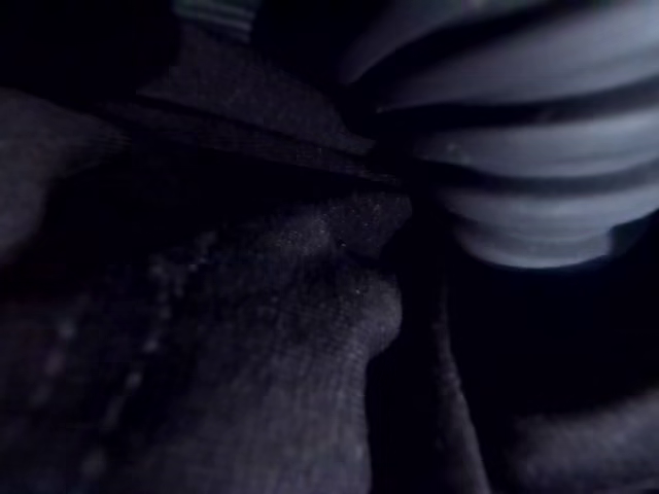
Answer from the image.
Input: need distance the spot at pixel (14, 449) to the dark fabric at (278, 339)
Output: My estimate is 0.034 m.
